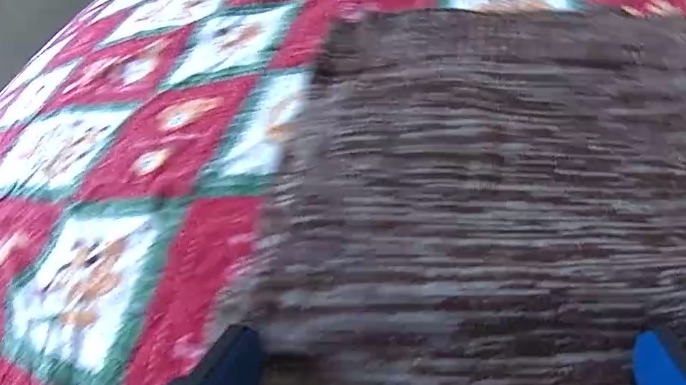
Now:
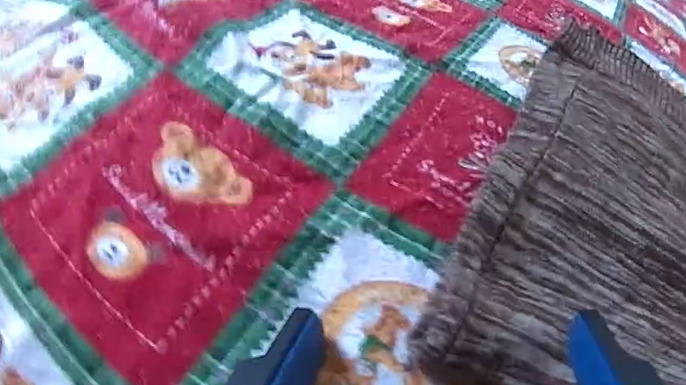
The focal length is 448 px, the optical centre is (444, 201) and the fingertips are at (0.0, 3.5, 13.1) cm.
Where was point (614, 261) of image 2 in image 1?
[410, 377]
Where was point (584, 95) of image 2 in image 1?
[345, 122]
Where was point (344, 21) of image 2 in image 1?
[110, 200]
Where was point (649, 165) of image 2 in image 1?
[465, 162]
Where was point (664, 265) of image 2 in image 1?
[509, 333]
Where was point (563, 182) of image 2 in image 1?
[296, 305]
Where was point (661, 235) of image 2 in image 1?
[487, 288]
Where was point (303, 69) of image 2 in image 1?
[76, 290]
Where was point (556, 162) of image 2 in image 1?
[287, 276]
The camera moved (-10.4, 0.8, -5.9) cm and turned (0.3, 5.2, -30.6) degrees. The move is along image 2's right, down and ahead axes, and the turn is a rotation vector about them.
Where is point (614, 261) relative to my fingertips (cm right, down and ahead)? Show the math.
In image 1: (410, 377)
Lens distortion: small
Without the rotation = (410, 377) rotated by (-0.3, -5.2, 30.6) degrees = (283, 330)
Parallax in x = 283 - 614 = -331 px
Pixels from centre = 283 - 444 = -161 px
Depth = (focal length · move right - pixels from centre · move ahead) / parallax = (448 · (-10.4) - (-161) · (-5.9)) / (-331) = (-4659.2 - 949.9) / (-331) = -5609.1 / (-331) = 16.9 cm
Right of the camera ≈ 6.8 cm
Down from the camera ≈ 2.4 cm
Offset = (right, down, depth) - fingertips = (6.8, 2.4, 16.9) - (0.0, 3.5, 13.1) = (6.8, -1.1, 3.8) cm
Would closing now pinch that exact spot? no
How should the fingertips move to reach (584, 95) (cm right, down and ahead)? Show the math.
In image 1: (345, 122)
Lens distortion: small
Without the rotation = (345, 122) rotated by (-0.3, -5.2, 30.6) degrees = (358, 72)
Parallax in x = 358 - 584 = -226 px
Pixels from centre = 358 - 444 = -86 px
Depth = (focal length · move right - pixels from centre · move ahead) / parallax = (448 · (-10.4) - (-86) · (-5.9)) / (-226) = (-4659.2 - 507.4) / (-226) = -5166.6 / (-226) = 22.9 cm
Right of the camera ≈ 7.6 cm
Down from the camera ≈ -5.8 cm
Offset = (right, down, depth) - fingertips = (7.6, -5.8, 22.9) - (0.0, 3.5, 13.1) = (7.6, -9.3, 9.8) cm
Would closing now pinch that exact spot? no
